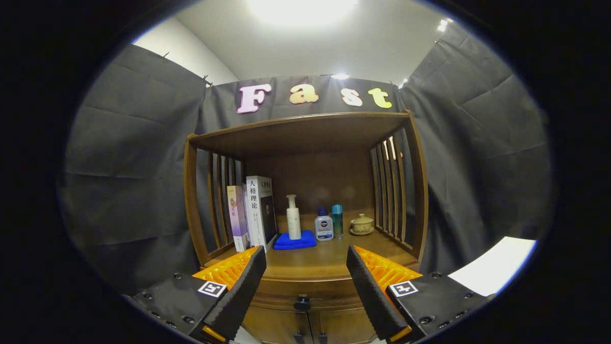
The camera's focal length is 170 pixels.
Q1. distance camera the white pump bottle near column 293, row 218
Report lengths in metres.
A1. 0.54

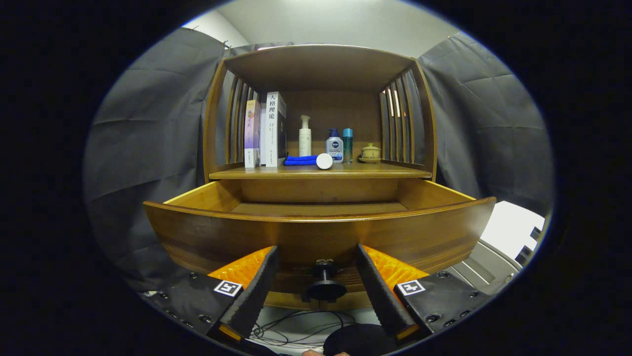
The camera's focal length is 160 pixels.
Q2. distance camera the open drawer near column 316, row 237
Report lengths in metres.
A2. 0.14

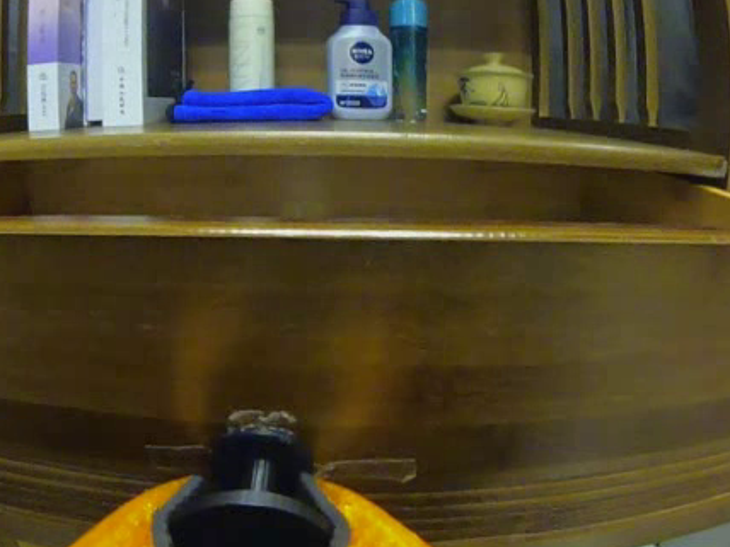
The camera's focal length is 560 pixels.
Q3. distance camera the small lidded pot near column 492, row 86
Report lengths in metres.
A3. 0.51

